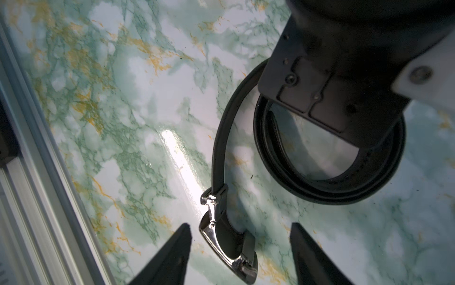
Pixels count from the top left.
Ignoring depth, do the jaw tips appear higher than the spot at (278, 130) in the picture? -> No.
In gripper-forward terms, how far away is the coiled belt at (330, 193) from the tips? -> 4.3 centimeters.
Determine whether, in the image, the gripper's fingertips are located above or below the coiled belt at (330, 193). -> The gripper's fingertips appear below the coiled belt at (330, 193) in the image.
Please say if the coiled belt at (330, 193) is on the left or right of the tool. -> Confirmed: right.
